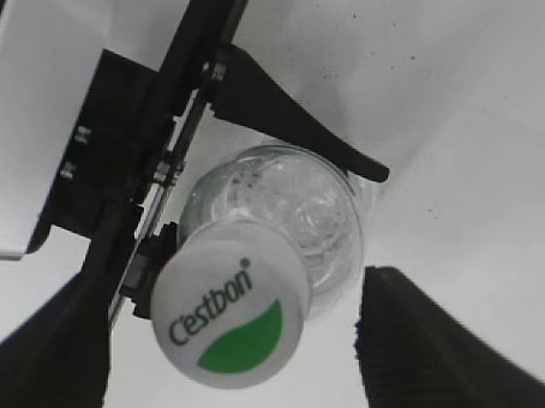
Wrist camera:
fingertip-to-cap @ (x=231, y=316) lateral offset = 0.1 centimetres to the left.
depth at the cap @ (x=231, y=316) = 10.5 centimetres.
